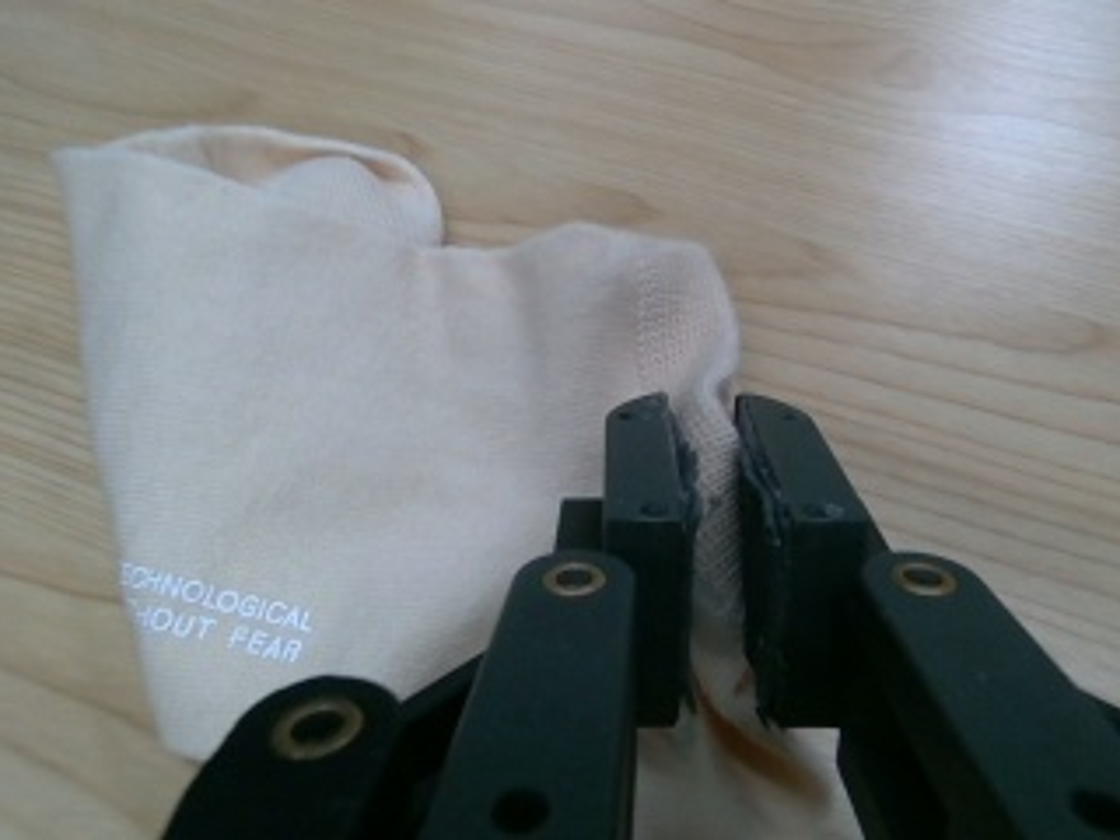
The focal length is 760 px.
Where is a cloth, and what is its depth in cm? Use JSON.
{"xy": [358, 379], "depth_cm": 10.6}
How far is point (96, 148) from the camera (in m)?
0.143
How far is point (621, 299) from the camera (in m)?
0.111
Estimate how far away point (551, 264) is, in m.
0.120
